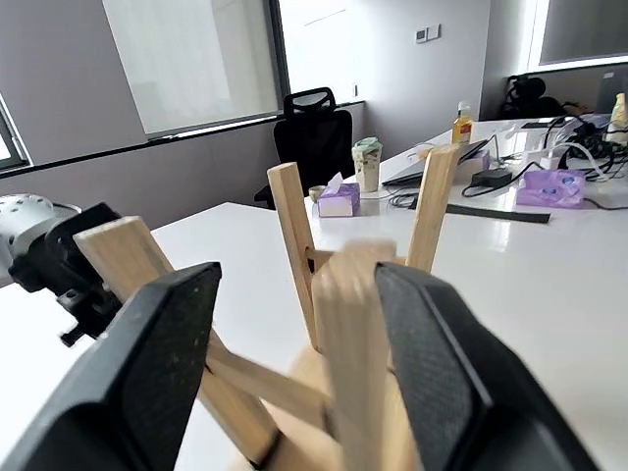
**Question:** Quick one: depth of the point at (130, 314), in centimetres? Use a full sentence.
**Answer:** The depth of the point at (130, 314) is 6.6 cm.

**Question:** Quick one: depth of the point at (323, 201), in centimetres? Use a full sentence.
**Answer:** The depth of the point at (323, 201) is 78.6 cm.

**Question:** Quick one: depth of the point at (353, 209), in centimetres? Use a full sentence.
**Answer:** The depth of the point at (353, 209) is 78.1 cm.

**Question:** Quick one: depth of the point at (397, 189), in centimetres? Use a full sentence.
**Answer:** The depth of the point at (397, 189) is 88.6 cm.

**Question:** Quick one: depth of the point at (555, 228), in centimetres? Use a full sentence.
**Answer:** The depth of the point at (555, 228) is 57.5 cm.

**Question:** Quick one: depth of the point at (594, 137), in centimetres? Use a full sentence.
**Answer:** The depth of the point at (594, 137) is 76.2 cm.

